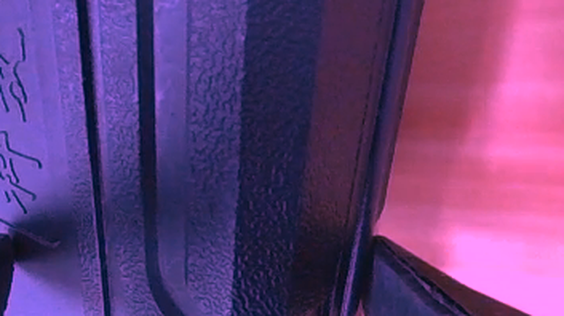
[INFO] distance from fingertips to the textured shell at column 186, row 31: 70 mm
